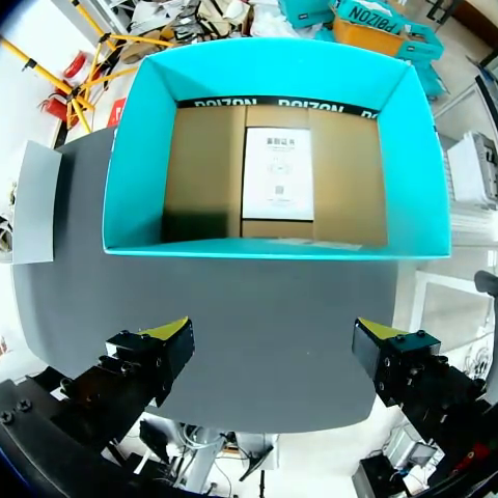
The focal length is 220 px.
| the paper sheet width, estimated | 111 mm |
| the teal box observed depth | 245 mm |
